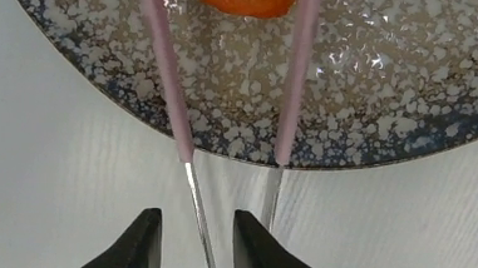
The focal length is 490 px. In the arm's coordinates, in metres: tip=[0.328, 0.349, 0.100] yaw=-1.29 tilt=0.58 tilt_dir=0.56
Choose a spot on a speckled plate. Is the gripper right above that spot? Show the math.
Speckled plate: at (461, 18)
Spot straight below the gripper: (225, 155)
Offset right in the picture: about 0.091 m
Offset up in the picture: about 0.056 m
Picture right, in the arm's axes = (cos(yaw), sin(yaw)) = (cos(-1.29), sin(-1.29)) = (0.277, -0.961)
Picture up, in the arm's axes = (-sin(yaw), cos(yaw)) = (0.961, 0.277)
Move = offset right * picture right + offset up * picture up = 0.091 * (0.277, -0.961) + 0.056 * (0.961, 0.277) = (0.079, -0.072) m
New position = tip + move = (0.328, 0.349) + (0.079, -0.072) = (0.407, 0.277) m
Length of the move = sqrt(0.079^2 + (-0.072)^2) = 0.107 m
Lined up (within 0.02 m)? 0.107 >= 0.02, so no
